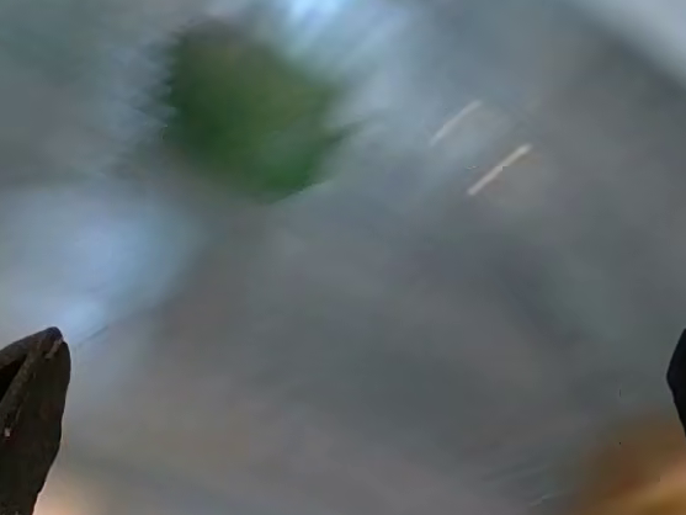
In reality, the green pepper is 4.1 centimetres wide.
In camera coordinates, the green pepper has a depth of 16.7 centimetres.
